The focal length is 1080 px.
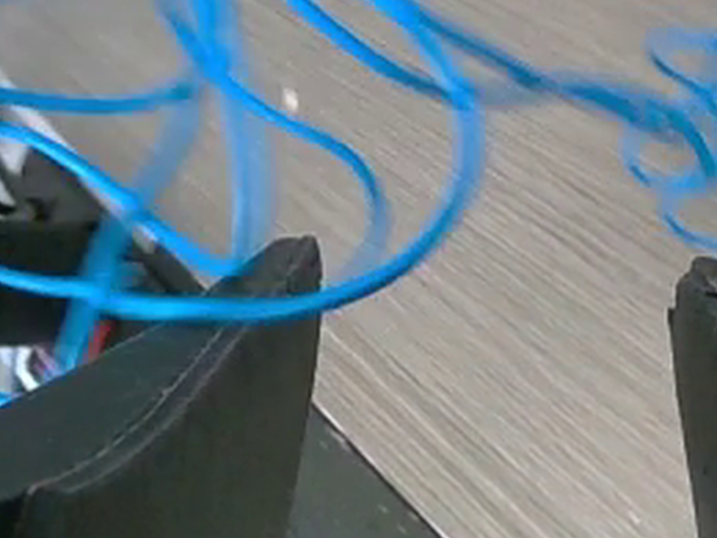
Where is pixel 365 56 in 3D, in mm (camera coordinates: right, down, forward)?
(3, -86, 437)

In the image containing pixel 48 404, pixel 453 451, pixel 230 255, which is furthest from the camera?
pixel 230 255

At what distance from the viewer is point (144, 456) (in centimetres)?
8.5

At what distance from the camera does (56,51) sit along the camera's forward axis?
0.64m

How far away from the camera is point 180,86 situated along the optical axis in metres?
0.55

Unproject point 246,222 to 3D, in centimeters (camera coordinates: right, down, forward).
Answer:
(-4.9, -2.2, 50.5)

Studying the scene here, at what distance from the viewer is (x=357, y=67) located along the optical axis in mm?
457

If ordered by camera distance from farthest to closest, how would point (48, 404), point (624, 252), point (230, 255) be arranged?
1. point (230, 255)
2. point (624, 252)
3. point (48, 404)

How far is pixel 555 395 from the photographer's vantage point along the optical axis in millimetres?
377

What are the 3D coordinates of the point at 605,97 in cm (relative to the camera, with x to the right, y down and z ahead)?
(8.6, -5.9, 36.5)

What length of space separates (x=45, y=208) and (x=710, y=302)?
1.750 ft

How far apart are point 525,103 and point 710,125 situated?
7.7cm

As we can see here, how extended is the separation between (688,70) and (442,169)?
4.39 inches

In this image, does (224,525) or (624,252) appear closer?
(224,525)

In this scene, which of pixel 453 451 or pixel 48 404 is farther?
pixel 453 451

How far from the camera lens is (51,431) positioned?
0.293ft

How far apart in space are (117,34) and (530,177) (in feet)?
0.97

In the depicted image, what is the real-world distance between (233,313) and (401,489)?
0.32 meters

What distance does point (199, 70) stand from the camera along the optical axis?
53.8 cm

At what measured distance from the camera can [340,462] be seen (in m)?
0.45

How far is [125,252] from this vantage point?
0.57 m

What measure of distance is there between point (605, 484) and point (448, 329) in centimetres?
8.6
